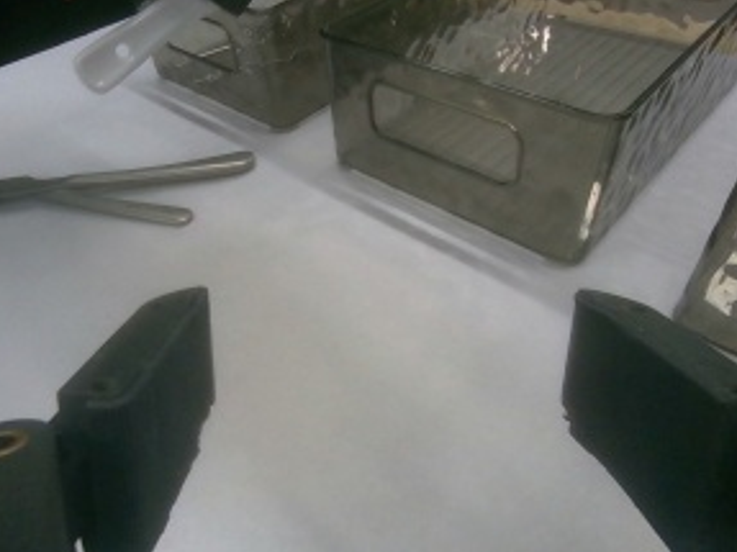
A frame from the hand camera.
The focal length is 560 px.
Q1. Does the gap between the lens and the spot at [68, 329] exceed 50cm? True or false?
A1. false

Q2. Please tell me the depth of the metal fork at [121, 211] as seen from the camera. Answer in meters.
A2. ~0.301m

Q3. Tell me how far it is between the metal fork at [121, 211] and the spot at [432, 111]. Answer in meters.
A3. ~0.175m

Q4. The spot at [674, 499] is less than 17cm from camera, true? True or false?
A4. true

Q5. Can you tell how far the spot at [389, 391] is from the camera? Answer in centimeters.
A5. ~21.7cm

